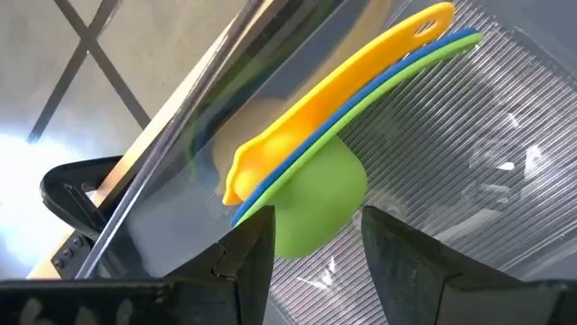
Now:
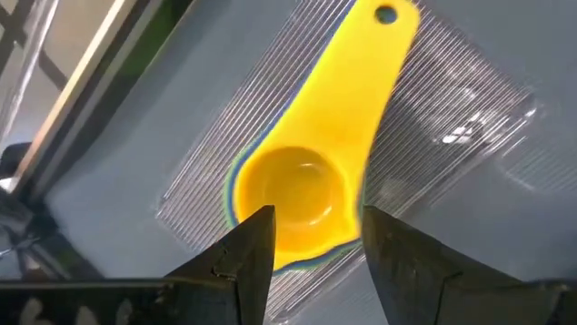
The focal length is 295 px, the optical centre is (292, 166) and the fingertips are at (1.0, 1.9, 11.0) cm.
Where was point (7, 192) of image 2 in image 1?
[94, 205]
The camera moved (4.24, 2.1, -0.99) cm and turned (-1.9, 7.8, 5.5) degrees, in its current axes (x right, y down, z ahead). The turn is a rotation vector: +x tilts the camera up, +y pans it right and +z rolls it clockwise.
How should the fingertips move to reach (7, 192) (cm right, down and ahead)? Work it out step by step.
In image 1: (94, 205)
Lens distortion: small
With the camera's turn undone = (94, 205) rotated by (1.9, -7.8, -5.5) degrees = (36, 222)
Parallax in y = 222 - 192 = 30 px
Pixels from centre = 222 - 166 = 56 px
Depth = (focal length * move down - pixels from centre * move ahead) / parallax = (295 * 2.1 - 56 * (-0.99)) / 30 = (619.5 - (-55.44)) / 30 = 674.94 / 30 = 22.5 cm
Right of the camera: about -22.0 cm
Down from the camera: about 2.0 cm
From the fingertips = (right, down, depth) - fingertips = (-22.0, 2.0, 22.5) - (1.0, 1.9, 11.0) = (-23.0, 0.1, 11.5) cm
Would closing now pinch that exact spot? no
